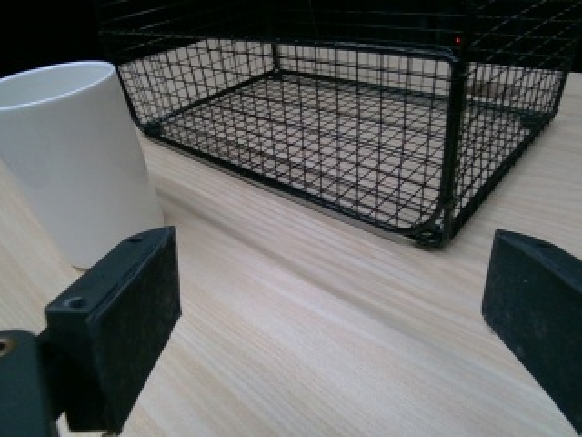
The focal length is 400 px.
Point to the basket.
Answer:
(344, 119)

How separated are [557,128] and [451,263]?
19.7 centimetres

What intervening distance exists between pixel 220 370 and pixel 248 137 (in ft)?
0.767

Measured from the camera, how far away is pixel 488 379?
16.0cm

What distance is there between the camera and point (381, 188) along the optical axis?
276 millimetres

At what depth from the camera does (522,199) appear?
252mm

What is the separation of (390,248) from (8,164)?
0.203m

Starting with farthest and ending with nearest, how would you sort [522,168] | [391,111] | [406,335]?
1. [391,111]
2. [522,168]
3. [406,335]

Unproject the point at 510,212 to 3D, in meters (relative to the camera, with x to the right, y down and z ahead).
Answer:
(0.136, -0.004, 0.243)

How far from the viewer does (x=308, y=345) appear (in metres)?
0.182

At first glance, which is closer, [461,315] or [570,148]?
[461,315]

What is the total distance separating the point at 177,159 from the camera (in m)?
0.347

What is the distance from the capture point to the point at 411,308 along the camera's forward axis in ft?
0.631

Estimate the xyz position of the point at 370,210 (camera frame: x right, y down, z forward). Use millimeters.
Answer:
(51, -5, 257)

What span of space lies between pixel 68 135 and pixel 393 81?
0.361 meters

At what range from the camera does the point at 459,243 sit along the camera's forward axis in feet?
0.740

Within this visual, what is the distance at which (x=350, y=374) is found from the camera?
0.169 meters

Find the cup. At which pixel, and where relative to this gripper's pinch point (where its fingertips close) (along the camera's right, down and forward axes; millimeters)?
(64, 153), offset (-117, -37, 76)

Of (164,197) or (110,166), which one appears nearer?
(110,166)
